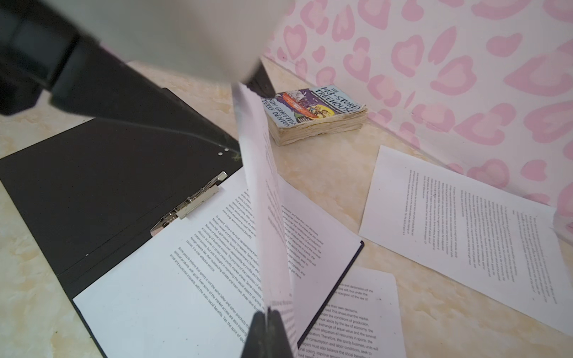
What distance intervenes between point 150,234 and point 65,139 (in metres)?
0.24

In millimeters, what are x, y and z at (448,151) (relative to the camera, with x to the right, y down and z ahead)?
(319, -50, 511)

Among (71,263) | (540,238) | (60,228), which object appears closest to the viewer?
(71,263)

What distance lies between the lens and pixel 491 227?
16.45 inches

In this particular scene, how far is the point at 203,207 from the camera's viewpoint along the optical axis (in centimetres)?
33.8

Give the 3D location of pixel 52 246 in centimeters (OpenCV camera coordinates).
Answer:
(-29.4, 7.9, 26.9)

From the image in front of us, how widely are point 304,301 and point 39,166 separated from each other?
43.2 cm

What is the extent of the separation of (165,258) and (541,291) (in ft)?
1.69

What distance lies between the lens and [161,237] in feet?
0.98

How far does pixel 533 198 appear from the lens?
45.9cm

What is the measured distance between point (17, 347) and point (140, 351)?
0.399ft

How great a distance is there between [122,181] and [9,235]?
0.460 ft

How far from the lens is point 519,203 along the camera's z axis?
0.46 m

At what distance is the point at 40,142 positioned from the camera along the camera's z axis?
359 millimetres

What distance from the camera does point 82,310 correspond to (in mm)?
235

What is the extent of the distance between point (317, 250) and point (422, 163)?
292 mm

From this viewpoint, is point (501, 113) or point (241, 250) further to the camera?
point (501, 113)

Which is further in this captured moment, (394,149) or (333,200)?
(394,149)

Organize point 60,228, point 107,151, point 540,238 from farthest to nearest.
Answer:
point 540,238 > point 107,151 > point 60,228

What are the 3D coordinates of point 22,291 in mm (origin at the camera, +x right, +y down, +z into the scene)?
(-298, 119, 237)

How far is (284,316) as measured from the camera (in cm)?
9.7

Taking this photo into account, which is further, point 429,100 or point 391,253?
point 429,100

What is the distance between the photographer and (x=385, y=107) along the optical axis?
1.804 ft
